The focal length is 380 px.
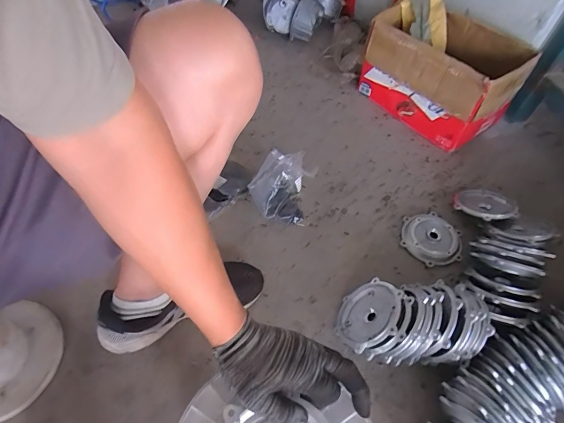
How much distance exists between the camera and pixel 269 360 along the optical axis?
388 millimetres

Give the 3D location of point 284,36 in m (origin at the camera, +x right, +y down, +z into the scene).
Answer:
(0.010, -0.594, 1.287)

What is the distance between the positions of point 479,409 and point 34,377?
701 millimetres

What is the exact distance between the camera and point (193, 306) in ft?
1.220

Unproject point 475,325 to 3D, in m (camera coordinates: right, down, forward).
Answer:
(0.301, 0.178, 0.589)

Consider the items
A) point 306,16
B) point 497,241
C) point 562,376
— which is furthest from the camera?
point 306,16

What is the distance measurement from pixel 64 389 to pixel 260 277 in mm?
375

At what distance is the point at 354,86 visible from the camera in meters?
1.154

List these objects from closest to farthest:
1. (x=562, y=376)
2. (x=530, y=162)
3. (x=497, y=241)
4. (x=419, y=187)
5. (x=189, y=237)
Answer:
(x=189, y=237) → (x=562, y=376) → (x=497, y=241) → (x=419, y=187) → (x=530, y=162)

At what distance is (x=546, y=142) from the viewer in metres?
1.075

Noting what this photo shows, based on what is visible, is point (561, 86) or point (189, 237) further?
point (561, 86)

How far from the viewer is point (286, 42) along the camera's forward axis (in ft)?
4.235

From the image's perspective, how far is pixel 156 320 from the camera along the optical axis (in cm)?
58.6

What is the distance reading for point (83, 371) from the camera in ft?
2.029

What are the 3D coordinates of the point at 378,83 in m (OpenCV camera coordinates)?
(0.270, -0.360, 1.064)

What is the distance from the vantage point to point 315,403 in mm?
396

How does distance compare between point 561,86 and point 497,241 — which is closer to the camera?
point 497,241

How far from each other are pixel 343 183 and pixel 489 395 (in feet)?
1.754

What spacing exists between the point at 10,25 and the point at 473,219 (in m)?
0.858

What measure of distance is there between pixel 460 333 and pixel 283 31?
3.599 feet

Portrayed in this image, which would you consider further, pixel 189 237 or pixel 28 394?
pixel 28 394

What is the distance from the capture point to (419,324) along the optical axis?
594 millimetres

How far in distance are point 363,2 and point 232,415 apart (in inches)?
55.57
